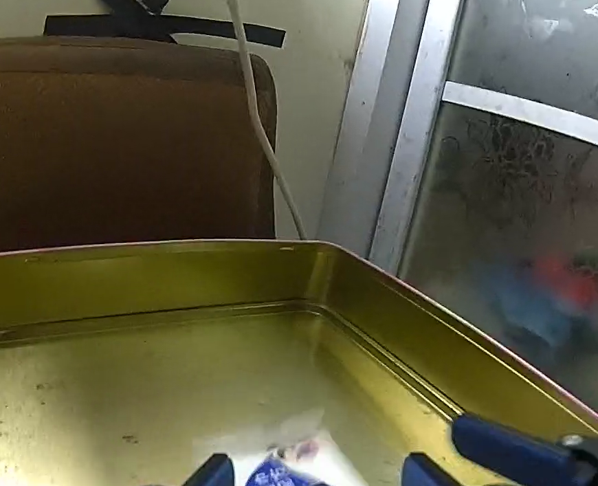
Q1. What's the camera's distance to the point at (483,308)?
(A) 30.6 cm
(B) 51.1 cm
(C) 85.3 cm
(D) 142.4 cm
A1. B

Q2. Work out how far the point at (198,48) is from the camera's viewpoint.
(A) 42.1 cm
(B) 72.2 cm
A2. A

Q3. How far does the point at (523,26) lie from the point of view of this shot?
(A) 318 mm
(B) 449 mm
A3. B

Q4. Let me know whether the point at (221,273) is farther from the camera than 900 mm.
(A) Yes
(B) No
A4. B

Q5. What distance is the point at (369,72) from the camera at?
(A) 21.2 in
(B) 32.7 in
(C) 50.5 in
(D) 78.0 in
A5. A

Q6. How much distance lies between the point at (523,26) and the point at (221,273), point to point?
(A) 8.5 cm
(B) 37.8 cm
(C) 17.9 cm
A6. B

